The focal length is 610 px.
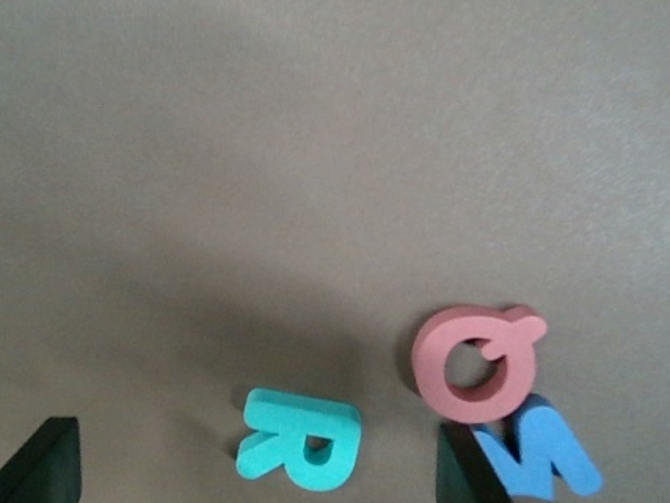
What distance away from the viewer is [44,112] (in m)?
0.161

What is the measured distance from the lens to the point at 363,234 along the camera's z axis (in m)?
0.169

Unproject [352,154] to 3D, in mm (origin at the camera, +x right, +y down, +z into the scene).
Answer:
(4, -26, 164)

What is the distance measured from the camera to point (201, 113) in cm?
16.1

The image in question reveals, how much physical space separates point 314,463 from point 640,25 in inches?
5.79

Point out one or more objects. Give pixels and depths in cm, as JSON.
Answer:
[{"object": "blue letter", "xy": [543, 456], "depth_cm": 17.7}]

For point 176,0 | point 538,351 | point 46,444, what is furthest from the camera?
point 538,351

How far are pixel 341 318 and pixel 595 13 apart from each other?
0.343 feet

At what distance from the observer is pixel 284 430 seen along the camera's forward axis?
0.576 feet

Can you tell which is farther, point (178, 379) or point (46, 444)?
point (178, 379)

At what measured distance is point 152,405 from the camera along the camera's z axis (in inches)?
7.15

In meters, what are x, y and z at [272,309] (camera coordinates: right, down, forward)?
(-0.018, 0.016, 0.174)

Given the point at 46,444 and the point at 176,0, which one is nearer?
the point at 46,444

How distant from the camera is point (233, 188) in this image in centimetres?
16.6

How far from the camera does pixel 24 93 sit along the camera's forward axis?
0.524 ft

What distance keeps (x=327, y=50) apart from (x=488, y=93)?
4.4 cm

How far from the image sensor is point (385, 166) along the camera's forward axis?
0.540ft

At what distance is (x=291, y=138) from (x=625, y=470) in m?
0.137
